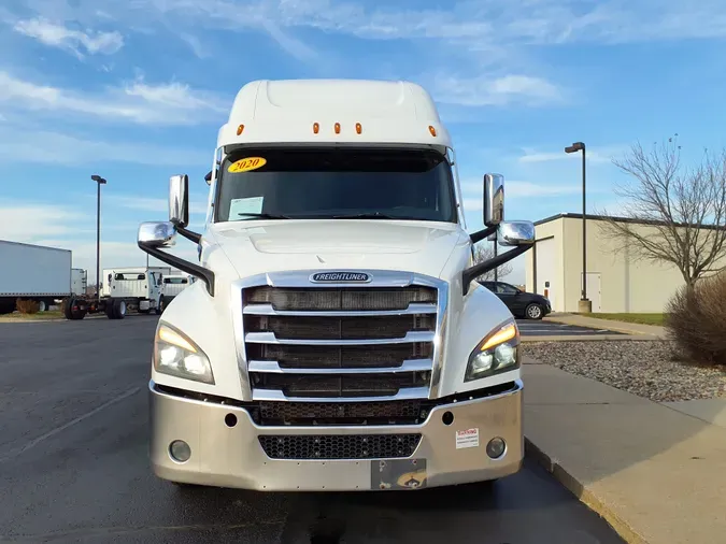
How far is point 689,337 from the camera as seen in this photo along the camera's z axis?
10.2m

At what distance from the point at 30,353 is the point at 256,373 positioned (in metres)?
13.4

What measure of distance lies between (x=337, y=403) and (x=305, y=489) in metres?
0.49

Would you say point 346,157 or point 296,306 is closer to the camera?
point 296,306

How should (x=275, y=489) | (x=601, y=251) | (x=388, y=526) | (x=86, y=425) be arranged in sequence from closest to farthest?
(x=275, y=489), (x=388, y=526), (x=86, y=425), (x=601, y=251)

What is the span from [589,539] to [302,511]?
1867 millimetres

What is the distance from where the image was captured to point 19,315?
35.9m

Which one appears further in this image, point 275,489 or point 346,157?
point 346,157

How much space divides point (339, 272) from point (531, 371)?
7.31 meters

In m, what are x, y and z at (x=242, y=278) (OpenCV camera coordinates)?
(-0.69, 0.04, 3.65)

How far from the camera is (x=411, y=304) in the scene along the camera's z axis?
3.64m

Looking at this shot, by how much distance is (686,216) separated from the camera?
24078 millimetres

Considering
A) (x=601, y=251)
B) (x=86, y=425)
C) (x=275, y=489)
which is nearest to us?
(x=275, y=489)

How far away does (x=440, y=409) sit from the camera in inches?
139

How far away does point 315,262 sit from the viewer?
371cm

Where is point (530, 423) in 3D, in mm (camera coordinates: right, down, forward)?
(1734, 1562, 6551)

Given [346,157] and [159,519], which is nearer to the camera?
[159,519]

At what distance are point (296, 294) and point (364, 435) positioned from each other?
2.86ft

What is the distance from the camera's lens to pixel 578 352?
42.5ft

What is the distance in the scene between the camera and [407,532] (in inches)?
156

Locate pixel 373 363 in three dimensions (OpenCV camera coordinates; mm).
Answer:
(62, 526, 3625)

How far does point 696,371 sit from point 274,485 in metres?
8.61

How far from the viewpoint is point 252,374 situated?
3553 mm
